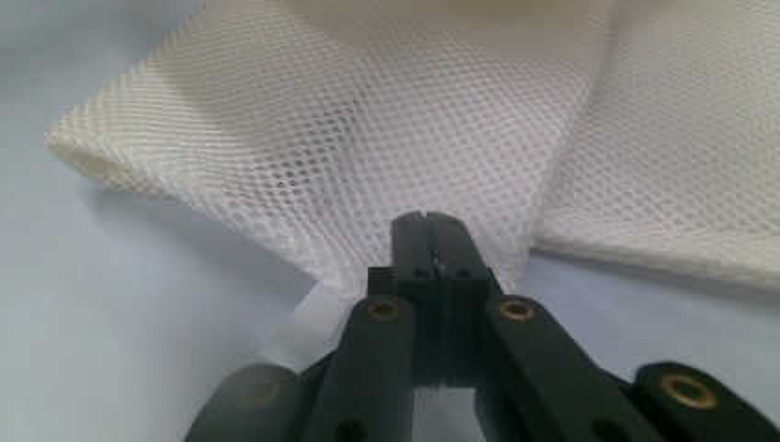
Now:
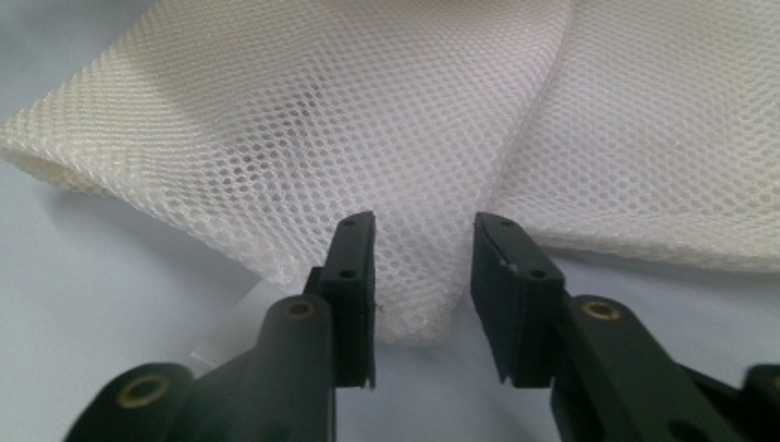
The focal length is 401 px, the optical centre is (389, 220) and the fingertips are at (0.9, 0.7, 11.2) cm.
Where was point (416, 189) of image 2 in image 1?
[466, 196]
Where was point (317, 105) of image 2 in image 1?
[364, 113]
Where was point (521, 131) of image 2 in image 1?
[568, 143]
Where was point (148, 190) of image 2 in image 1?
[206, 190]
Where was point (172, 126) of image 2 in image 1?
[222, 128]
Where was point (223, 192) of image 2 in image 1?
[278, 195]
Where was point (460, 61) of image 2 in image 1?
[505, 73]
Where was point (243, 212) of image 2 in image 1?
[299, 216]
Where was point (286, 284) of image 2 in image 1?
[342, 288]
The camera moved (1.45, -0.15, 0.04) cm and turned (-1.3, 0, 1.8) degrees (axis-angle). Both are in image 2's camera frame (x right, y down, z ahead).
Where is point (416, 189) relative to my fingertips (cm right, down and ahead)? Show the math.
Match in image 1: (466, 196)
Lens distortion: small
Corrected for the turn = (466, 196) rotated by (1.3, 0, -1.8) degrees = (465, 184)
Shift in x = 465 - 416 = 49 px
Pixels from centre = 465 - 389 = 76 px
Depth = (focal length * move right - pixels from centre * move ahead) / shift = (401 * 1.45 - 76 * 0.04) / 49 = (581.45 - 3.04) / 49 = 578.41 / 49 = 11.8 cm
Right of the camera = (x - centre x) * depth / focal length = (416 - 389) * 11.8 / 401 = 0.8 cm
Down from the camera = (y - centre y) * depth / focal length = (189 - 220) * 11.8 / 401 = -0.9 cm
Offset = (right, down, depth) - fingertips = (0.8, -0.9, 11.8) - (0.9, 0.7, 11.2) = (-0.1, -1.6, 0.6) cm
Between the fingers? maybe
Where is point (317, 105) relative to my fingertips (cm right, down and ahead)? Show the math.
Match in image 1: (364, 113)
Lens distortion: small
Corrected for the turn = (364, 113) rotated by (1.3, 0, -1.8) degrees = (360, 104)
Shift in x = 360 - 317 = 43 px
Pixels from centre = 360 - 389 = -29 px
Depth = (focal length * move right - pixels from centre * move ahead) / shift = (401 * 1.45 - (-29) * 0.04) / 43 = (581.45 - (-1.16)) / 43 = 582.61 / 43 = 13.5 cm
Right of the camera = (x - centre x) * depth / focal length = (317 - 389) * 13.5 / 401 = -2.4 cm
Down from the camera = (y - centre y) * depth / focal length = (105 - 220) * 13.5 / 401 = -3.9 cm
Offset = (right, down, depth) - fingertips = (-2.4, -3.9, 13.5) - (0.9, 0.7, 11.2) = (-3.3, -4.6, 2.3) cm
Between the fingers? no
